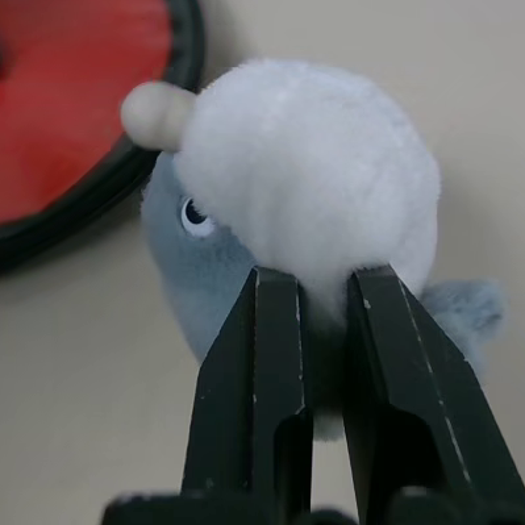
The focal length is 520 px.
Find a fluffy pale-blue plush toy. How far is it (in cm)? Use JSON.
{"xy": [294, 169], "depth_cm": 8.5}
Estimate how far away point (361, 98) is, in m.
0.09
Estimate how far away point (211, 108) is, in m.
0.10
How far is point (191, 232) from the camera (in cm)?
10.9
